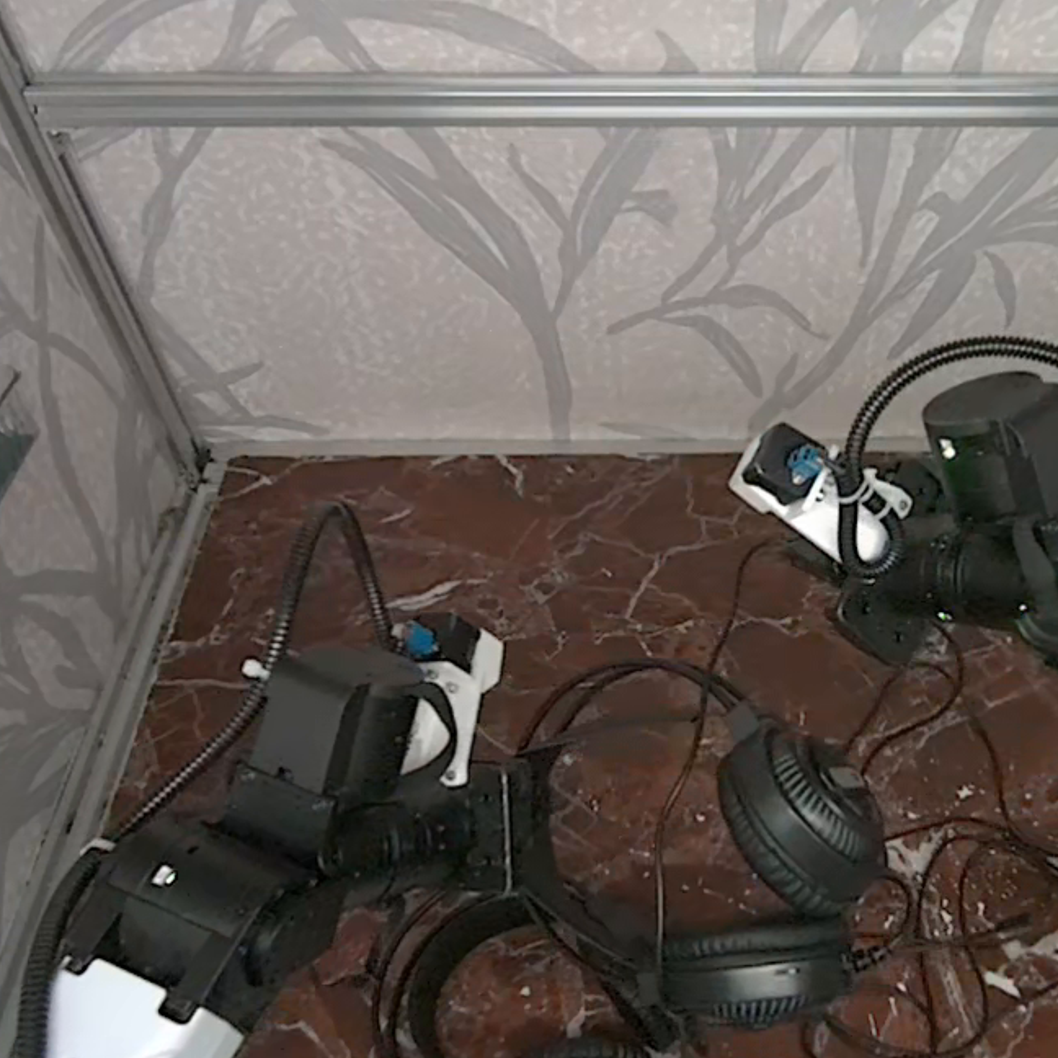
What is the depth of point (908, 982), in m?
0.890
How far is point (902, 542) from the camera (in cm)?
62.5
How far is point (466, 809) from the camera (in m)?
0.628
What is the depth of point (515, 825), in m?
0.621
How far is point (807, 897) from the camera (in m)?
0.595
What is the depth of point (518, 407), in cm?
124.2
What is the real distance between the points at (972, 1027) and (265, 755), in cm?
57.1
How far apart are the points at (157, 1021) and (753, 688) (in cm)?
65.4
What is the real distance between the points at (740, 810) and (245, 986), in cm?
23.9
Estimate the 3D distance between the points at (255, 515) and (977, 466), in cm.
86.3
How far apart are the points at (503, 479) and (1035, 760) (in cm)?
58.4
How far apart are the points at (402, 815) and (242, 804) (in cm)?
8.4
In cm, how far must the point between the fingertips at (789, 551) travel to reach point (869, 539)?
11.2
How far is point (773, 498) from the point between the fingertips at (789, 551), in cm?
11.8
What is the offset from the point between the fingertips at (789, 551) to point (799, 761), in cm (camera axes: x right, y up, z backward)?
-0.3, -10.8, 12.3
